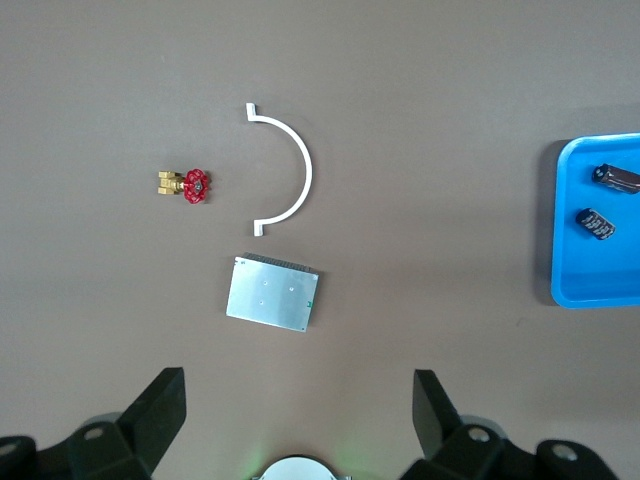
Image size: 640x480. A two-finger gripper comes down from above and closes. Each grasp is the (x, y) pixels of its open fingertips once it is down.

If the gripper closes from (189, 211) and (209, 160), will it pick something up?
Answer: Yes

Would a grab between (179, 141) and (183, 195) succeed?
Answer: No

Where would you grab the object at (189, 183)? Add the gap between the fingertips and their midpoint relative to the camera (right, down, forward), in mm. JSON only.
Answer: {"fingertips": [[193, 163], [202, 207]], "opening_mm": 68, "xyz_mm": [-193, -90, 598]}

